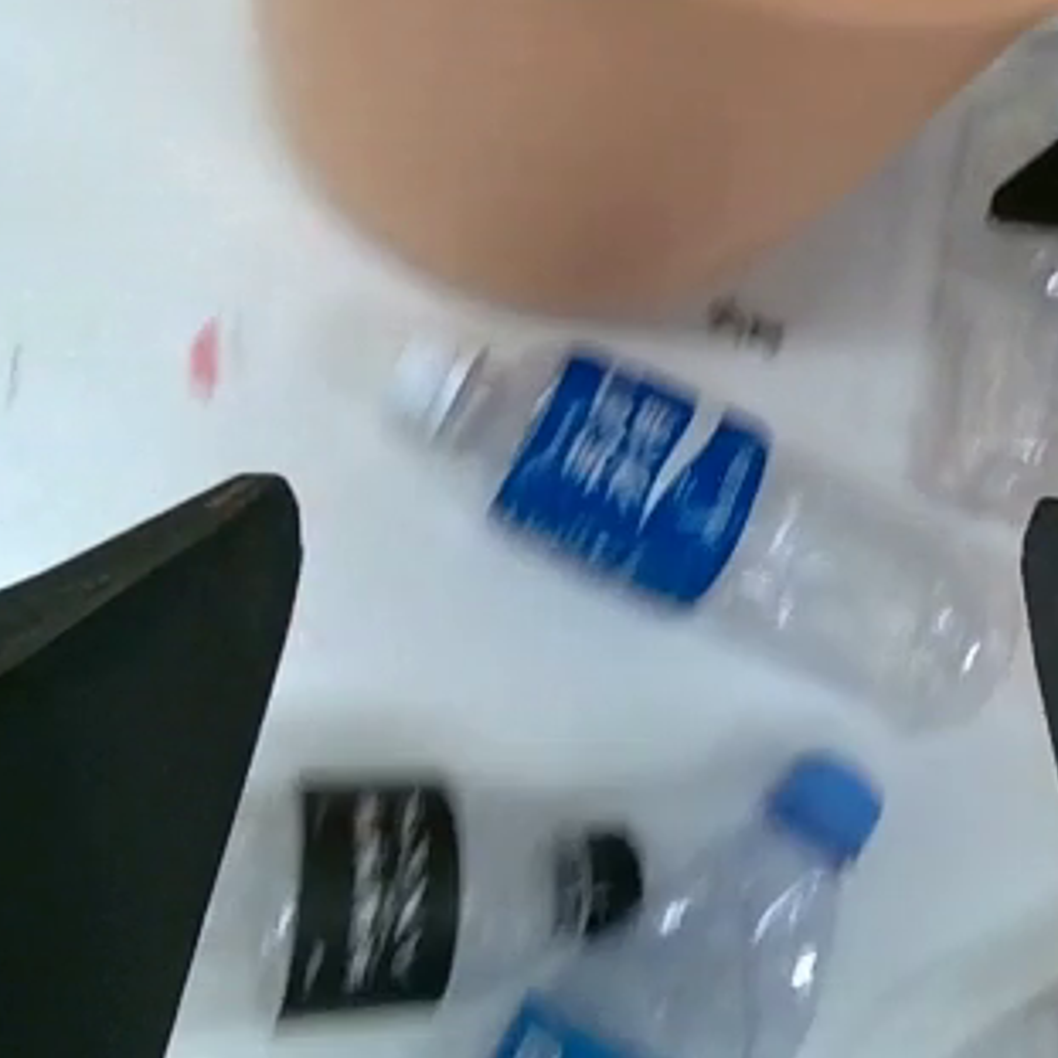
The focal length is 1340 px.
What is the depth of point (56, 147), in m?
0.418
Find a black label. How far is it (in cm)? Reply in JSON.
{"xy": [379, 848], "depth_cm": 33.4}
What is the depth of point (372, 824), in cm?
33.7
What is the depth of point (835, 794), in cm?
40.2
